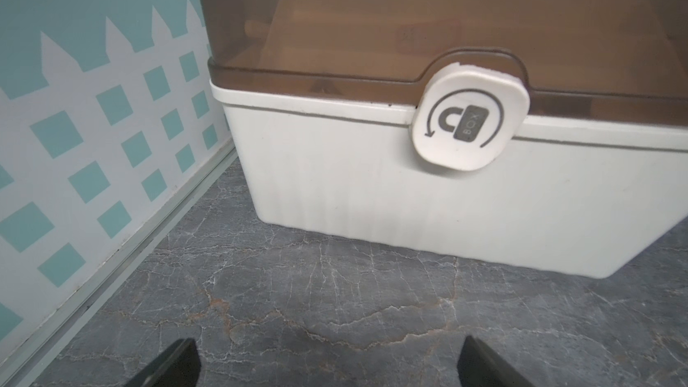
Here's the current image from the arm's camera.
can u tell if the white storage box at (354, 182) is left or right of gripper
Right
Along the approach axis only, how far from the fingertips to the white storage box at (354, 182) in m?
0.112 metres
